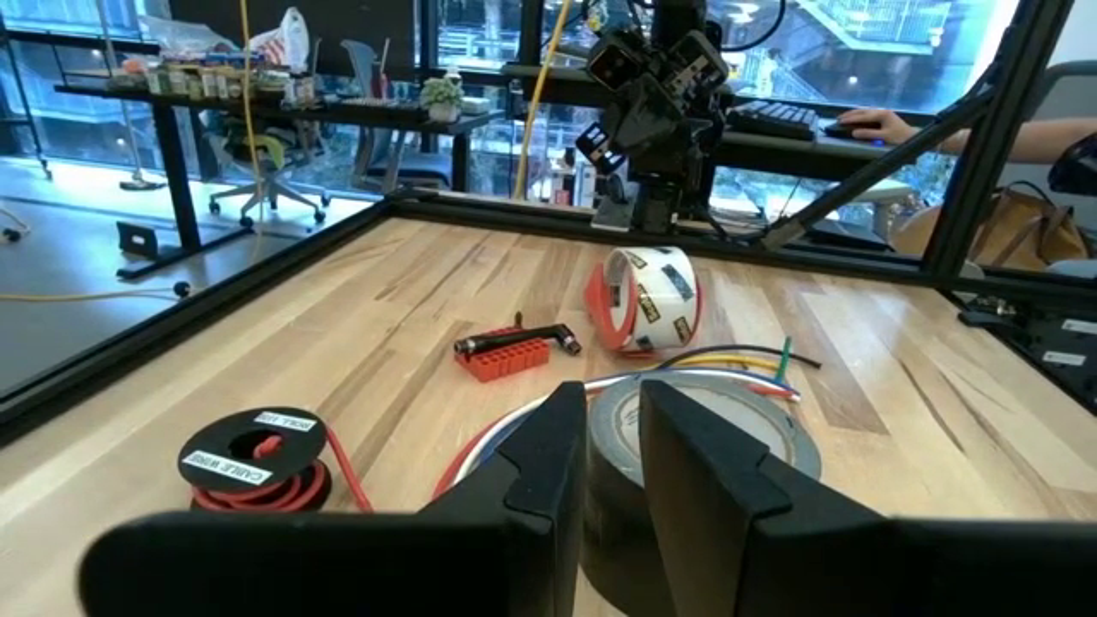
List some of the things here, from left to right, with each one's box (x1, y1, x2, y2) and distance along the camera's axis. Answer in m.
black desk: [55, 84, 504, 279]; 2.488 m
black cable spool: [177, 408, 333, 511]; 0.270 m
colored wire: [192, 428, 374, 512]; 0.283 m
office chair: [206, 120, 331, 228]; 3.341 m
office chair: [341, 39, 453, 194]; 3.065 m
potted plant: [420, 79, 463, 123]; 1.939 m
colored wire: [449, 368, 799, 485]; 0.342 m
red plastic block: [454, 327, 550, 382]; 0.422 m
black cable spool: [581, 374, 821, 617]; 0.238 m
white packing tape roll: [586, 247, 701, 351]; 0.414 m
black keyboard: [728, 101, 818, 141]; 1.013 m
brown leather bag: [890, 182, 1094, 271]; 1.197 m

